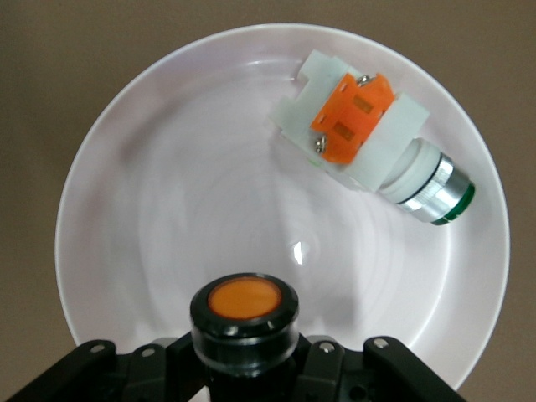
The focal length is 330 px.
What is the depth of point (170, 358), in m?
0.10
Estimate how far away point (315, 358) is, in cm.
10.1
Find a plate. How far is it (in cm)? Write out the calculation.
Position in the image: (167, 185)
Edge pixels: (69, 173), (508, 220)
Size in the image = √((508 − 69)² + (220 − 173)²) = 442 px
Actual size ≈ 17.7 cm
Distance from the camera = focal length × actual size / size in the image = 330 × 17.7 / 442 = 13.2 cm
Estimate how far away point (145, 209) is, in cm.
14.4
